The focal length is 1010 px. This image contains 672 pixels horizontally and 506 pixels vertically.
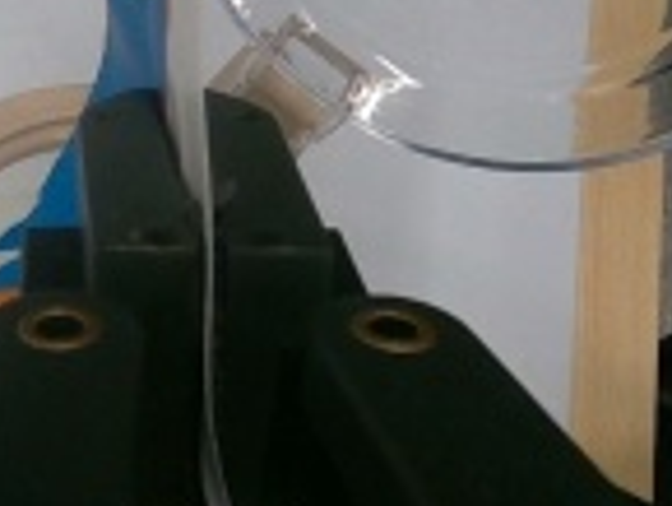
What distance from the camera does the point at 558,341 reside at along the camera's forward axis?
311 mm

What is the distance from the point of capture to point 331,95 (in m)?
0.141

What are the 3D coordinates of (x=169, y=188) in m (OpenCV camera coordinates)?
(-0.016, -0.006, 0.096)

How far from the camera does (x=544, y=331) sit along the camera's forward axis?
309mm

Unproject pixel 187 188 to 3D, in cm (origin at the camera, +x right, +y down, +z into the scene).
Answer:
(-1.4, -0.6, 9.7)

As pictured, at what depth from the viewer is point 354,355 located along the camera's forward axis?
7.9 centimetres

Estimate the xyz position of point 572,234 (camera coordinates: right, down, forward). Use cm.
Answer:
(6.8, -0.6, 32.4)

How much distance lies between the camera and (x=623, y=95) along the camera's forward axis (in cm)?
14.7

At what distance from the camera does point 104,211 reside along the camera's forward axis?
0.298ft

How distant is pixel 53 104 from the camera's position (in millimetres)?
152

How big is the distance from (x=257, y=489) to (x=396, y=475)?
27 mm

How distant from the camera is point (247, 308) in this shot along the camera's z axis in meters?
0.089

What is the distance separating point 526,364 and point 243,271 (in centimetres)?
22.5

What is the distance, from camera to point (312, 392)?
0.257 ft
